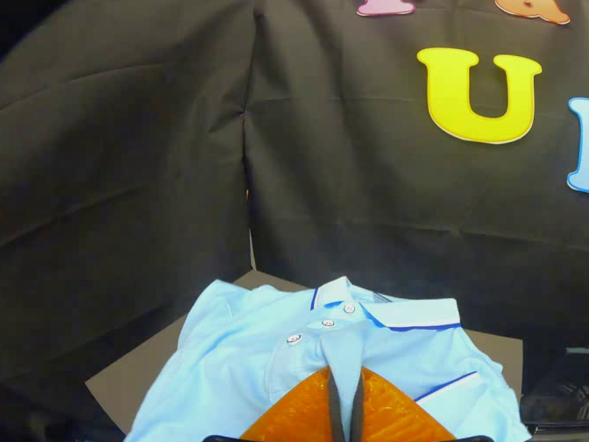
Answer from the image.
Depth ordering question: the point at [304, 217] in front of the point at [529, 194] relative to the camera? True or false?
False
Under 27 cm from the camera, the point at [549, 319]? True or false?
False
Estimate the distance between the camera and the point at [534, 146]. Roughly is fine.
Approx. 52 cm
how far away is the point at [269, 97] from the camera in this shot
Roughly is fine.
Approx. 73 cm
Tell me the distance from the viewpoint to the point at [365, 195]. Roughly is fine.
Approx. 77 cm
